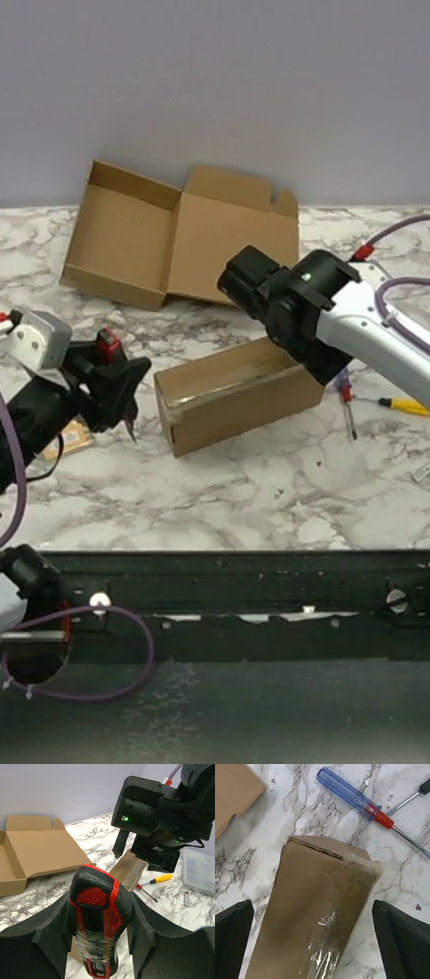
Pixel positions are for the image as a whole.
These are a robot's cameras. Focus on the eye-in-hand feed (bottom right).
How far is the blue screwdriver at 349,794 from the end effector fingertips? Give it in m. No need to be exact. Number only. 0.19
